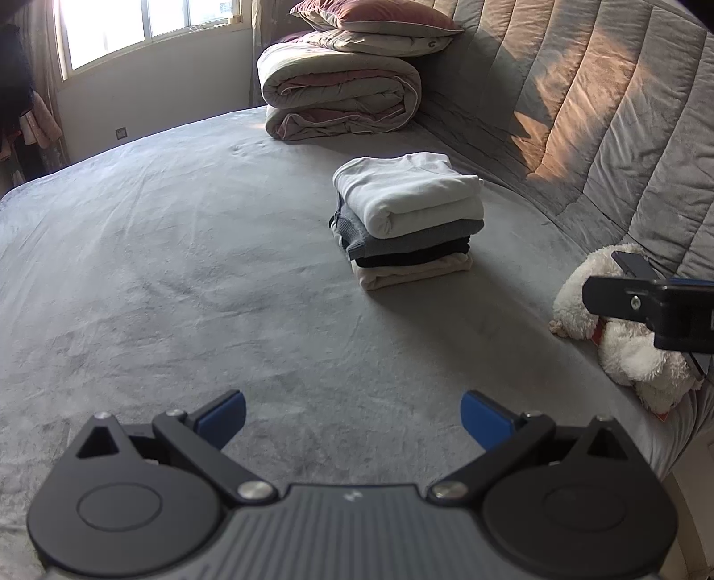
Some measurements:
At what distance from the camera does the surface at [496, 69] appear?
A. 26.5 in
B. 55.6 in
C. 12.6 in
A
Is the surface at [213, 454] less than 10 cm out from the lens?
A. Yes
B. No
A
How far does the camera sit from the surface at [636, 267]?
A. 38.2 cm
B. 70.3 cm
A
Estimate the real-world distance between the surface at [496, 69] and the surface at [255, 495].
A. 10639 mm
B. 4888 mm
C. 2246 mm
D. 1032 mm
D
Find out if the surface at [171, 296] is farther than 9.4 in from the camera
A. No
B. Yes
B
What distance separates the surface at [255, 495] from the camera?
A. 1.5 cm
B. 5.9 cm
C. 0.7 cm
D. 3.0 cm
B
